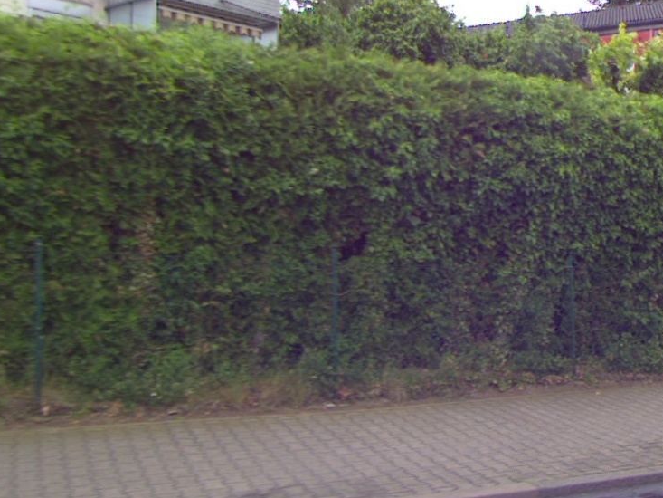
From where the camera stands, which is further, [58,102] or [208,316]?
[208,316]

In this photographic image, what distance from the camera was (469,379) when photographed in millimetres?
8645

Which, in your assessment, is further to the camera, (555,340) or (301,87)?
(555,340)

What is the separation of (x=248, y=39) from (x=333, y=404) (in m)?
3.30

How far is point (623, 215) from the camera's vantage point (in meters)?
9.57

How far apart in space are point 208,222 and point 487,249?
2.84 meters

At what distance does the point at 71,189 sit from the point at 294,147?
1.79 meters

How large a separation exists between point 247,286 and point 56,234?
1.57 meters

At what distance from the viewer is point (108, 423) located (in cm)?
712

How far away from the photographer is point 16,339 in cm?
769

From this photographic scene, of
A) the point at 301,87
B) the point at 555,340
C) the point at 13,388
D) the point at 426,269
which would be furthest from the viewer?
the point at 555,340

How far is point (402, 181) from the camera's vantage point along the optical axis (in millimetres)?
8441

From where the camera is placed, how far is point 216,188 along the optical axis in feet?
26.3

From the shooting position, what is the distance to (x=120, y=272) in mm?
8023

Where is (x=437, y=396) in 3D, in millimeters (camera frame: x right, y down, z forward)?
(982, 1307, 8225)

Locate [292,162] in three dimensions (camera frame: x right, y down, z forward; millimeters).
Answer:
(-310, -725, 8078)

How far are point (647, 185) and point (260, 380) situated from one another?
4709 millimetres

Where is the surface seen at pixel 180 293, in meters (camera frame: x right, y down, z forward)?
(-1.24, 0.37, 8.08)

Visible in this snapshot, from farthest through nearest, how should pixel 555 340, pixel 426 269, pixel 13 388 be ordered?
pixel 555 340
pixel 426 269
pixel 13 388

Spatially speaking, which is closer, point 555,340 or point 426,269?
point 426,269

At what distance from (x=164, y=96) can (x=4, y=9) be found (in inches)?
59.2

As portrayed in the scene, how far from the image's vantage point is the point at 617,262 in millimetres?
9799

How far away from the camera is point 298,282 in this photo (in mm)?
8376
